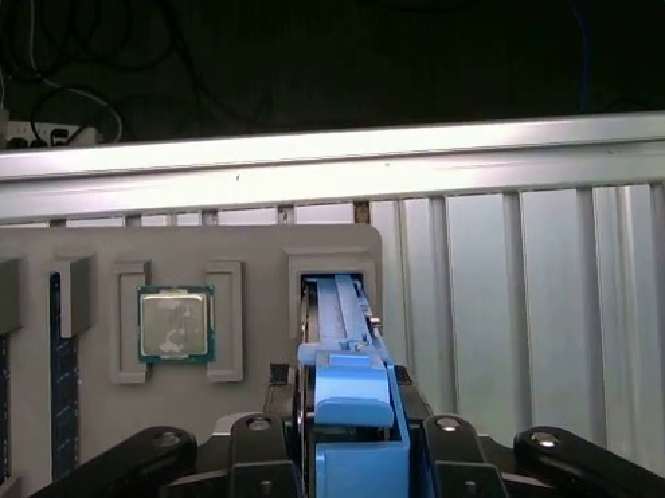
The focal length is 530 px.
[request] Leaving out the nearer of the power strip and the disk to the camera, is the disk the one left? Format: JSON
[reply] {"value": "no"}
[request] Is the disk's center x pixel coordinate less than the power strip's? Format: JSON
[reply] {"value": "no"}
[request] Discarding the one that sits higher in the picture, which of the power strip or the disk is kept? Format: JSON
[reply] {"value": "the disk"}
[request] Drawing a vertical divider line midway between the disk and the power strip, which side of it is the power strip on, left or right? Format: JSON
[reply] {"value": "left"}
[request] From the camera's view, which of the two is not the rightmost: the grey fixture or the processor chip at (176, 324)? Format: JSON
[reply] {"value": "the grey fixture"}
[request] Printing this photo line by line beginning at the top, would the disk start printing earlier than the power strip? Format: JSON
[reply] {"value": "no"}
